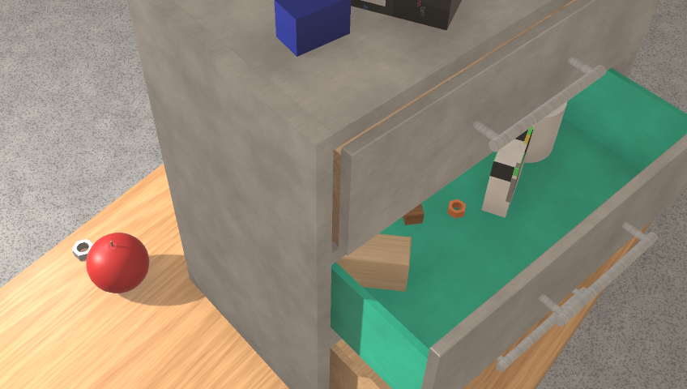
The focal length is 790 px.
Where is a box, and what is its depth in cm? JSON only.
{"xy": [505, 174], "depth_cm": 88.2}
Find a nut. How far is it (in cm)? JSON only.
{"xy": [458, 205], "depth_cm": 93.9}
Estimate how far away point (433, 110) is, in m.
0.653
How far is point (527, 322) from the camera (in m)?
0.812
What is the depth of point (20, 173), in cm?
201.9
